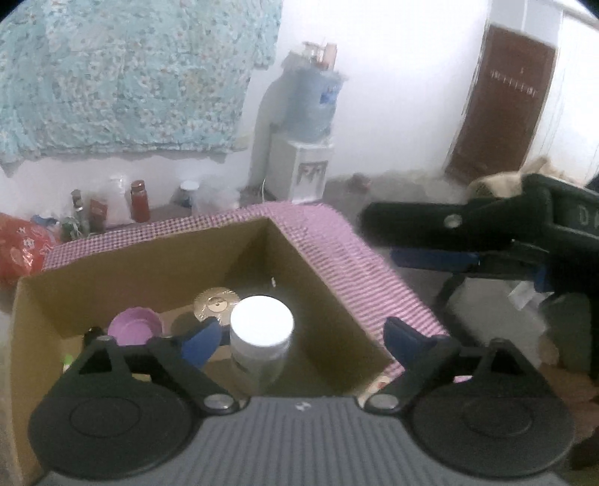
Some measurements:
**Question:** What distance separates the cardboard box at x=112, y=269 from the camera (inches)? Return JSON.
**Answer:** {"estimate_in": 10.0}

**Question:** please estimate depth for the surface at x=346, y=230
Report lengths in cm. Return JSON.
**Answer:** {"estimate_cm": 52.1}

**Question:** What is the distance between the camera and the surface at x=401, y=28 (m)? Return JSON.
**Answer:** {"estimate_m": 1.259}

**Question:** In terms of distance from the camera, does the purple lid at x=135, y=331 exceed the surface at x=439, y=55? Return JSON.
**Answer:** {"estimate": false}

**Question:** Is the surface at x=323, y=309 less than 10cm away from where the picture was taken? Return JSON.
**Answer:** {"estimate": false}

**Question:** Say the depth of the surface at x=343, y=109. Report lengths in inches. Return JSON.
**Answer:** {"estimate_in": 58.3}

